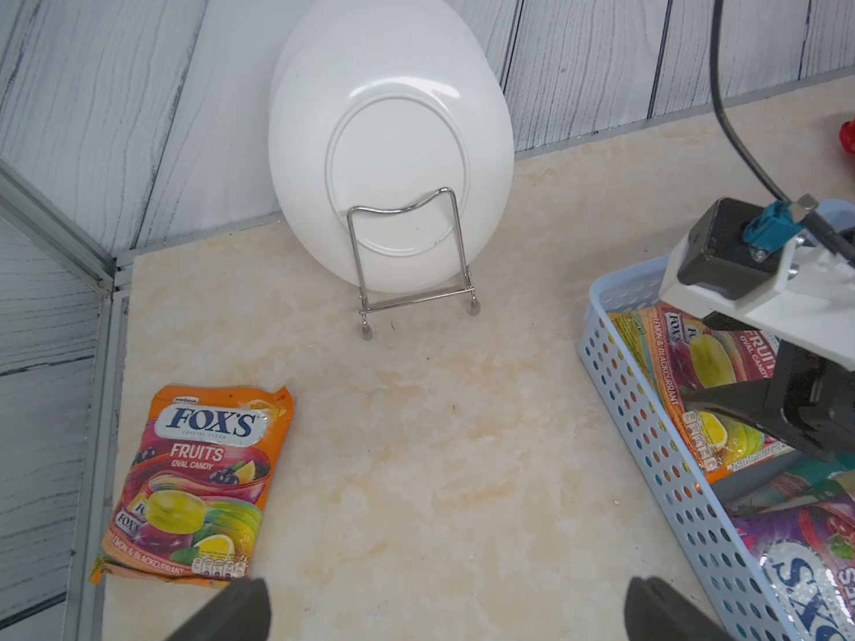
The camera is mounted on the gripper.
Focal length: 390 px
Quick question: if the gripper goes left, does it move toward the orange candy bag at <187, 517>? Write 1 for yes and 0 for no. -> 1
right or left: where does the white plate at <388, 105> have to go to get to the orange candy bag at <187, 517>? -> Left
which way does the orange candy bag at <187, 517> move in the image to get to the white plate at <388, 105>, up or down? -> Up
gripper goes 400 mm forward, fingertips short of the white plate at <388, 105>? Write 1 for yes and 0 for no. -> 0
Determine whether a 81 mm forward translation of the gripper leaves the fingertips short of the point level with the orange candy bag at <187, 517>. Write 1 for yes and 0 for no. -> 1
